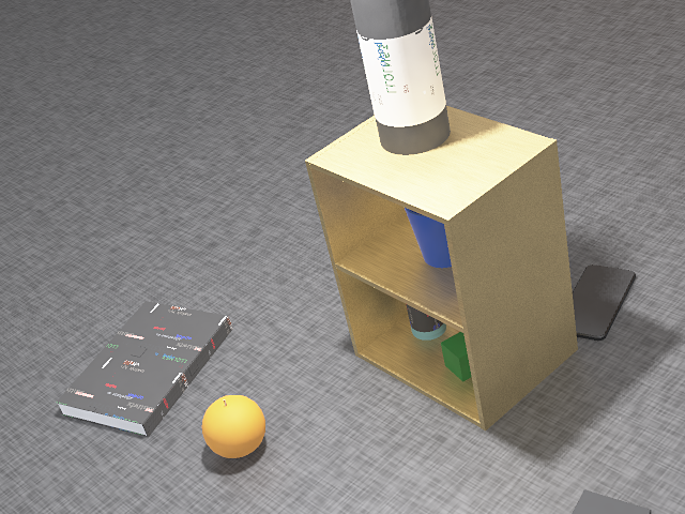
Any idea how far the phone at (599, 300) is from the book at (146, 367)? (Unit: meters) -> The 3D distance between the phone at (599, 300) and the book at (146, 367) comes to 0.66 m.
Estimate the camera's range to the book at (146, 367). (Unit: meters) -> The book at (146, 367) appears at a camera distance of 1.59 m.
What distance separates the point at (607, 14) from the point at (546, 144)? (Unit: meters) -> The distance of the point at (607, 14) from the point at (546, 144) is about 1.07 m.
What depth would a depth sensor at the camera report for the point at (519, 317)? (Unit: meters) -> Measured from the camera, the point at (519, 317) is 1.36 m away.
